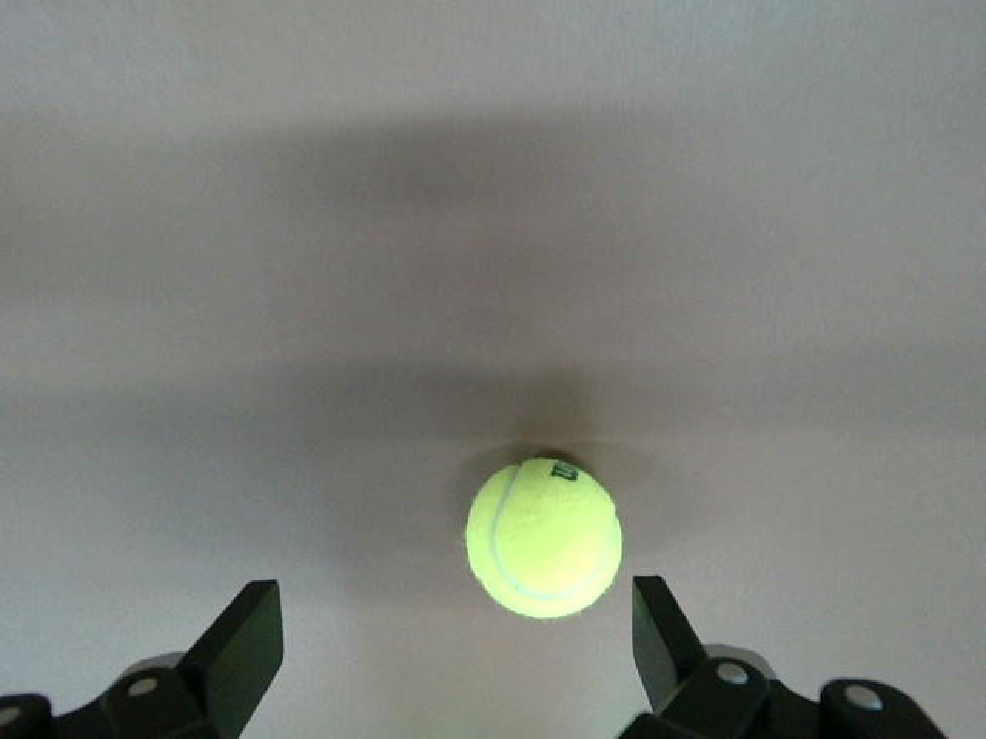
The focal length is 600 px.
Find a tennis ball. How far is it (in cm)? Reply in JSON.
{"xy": [543, 530], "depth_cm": 23.8}
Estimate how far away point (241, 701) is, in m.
0.12
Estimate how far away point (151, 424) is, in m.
0.30
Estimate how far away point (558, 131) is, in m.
0.21
